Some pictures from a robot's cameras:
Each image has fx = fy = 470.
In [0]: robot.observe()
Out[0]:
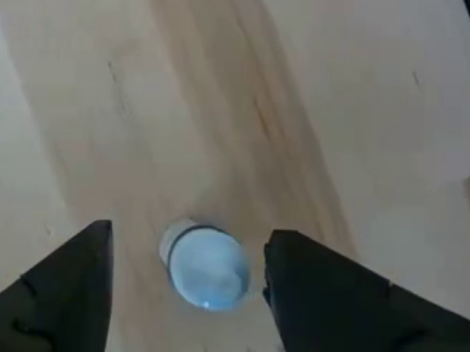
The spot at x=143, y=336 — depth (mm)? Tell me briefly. 136mm.
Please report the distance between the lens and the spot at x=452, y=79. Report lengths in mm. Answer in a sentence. I'd estimate 162mm.
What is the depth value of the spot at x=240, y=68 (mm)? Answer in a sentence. It's 144mm away.
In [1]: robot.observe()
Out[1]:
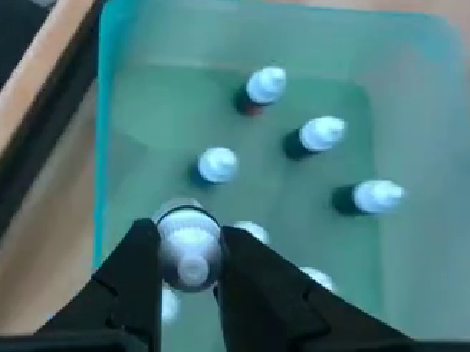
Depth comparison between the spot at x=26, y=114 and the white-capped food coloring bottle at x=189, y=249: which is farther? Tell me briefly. Farther: the spot at x=26, y=114
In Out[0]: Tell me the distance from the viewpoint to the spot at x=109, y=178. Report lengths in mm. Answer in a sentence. The spot at x=109, y=178 sits about 133mm away.
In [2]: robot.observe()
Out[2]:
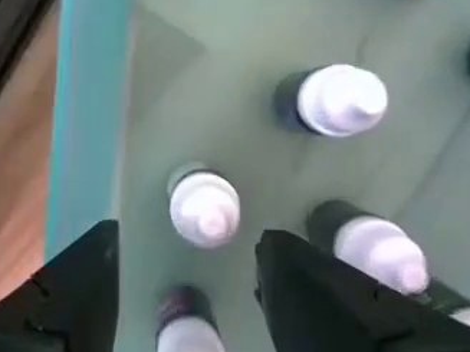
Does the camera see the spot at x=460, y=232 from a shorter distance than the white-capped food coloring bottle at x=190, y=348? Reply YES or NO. NO
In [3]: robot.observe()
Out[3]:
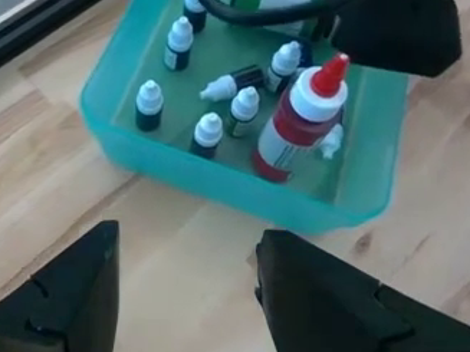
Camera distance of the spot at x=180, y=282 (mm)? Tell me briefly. Around 299mm.
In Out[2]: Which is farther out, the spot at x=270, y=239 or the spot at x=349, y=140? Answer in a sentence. My answer is the spot at x=349, y=140.
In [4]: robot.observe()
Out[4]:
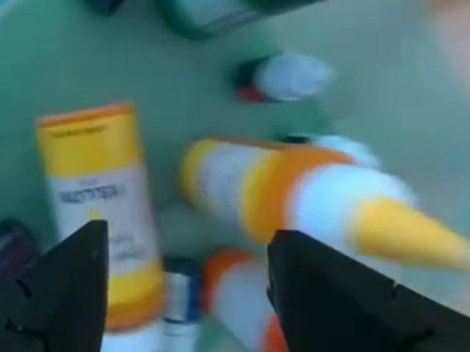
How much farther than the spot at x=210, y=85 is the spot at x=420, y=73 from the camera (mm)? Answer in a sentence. That's about 55mm.
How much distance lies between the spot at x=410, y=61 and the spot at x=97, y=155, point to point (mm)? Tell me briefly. Close to 179mm.
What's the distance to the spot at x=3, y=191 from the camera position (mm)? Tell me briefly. Roughly 171mm.
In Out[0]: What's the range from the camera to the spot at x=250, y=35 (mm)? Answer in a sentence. The camera is 145mm from the spot at x=250, y=35.
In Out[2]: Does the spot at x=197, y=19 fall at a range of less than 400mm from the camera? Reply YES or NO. YES
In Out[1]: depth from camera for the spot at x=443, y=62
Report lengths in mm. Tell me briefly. 267mm, roughly.
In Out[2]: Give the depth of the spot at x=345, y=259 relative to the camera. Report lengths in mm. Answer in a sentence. It's 127mm away.
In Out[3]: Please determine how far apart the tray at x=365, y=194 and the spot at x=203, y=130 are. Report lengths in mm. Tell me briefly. approx 106mm
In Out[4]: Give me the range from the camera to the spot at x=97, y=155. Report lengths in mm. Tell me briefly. Estimated at 154mm.
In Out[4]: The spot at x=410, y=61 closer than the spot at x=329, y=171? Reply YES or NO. NO
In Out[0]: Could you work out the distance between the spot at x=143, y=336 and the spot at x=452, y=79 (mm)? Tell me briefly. Close to 127mm.
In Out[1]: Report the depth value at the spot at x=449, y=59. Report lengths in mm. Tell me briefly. Roughly 264mm from the viewpoint.
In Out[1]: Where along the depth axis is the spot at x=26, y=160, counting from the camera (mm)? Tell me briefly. Depth: 234mm.
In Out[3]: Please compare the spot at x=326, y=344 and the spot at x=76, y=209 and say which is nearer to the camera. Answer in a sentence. It's the spot at x=326, y=344.
